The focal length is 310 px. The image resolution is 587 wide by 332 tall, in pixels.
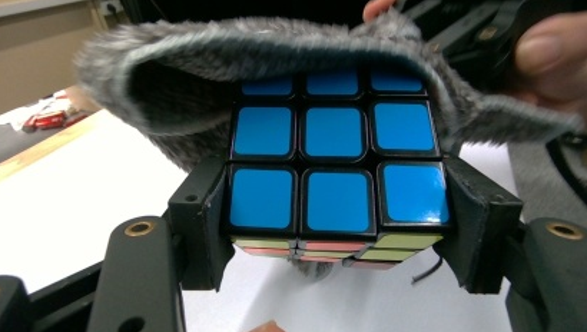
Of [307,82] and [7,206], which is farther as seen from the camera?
[7,206]

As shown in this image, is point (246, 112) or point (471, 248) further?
point (246, 112)

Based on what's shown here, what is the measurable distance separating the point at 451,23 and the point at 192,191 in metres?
0.17

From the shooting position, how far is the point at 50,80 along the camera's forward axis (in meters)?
1.61

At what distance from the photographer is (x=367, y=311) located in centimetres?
20.3

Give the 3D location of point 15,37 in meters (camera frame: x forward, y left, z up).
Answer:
(1.438, 1.287, 0.593)

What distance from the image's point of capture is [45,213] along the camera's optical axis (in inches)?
11.57

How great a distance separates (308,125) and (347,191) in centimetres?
2.3

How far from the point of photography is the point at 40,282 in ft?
0.77

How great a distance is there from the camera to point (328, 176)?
0.284ft

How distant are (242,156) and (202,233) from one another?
0.03 meters

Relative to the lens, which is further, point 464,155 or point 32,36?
point 32,36

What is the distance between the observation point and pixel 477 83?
138 mm

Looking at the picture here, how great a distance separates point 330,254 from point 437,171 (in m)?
0.04

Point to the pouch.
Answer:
(208, 72)

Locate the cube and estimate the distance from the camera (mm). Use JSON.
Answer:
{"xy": [335, 176], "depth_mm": 86}

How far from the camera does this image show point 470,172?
0.08 m

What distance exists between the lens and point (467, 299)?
20.5cm

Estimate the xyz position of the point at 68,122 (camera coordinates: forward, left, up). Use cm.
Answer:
(189.2, 137.6, 26.7)
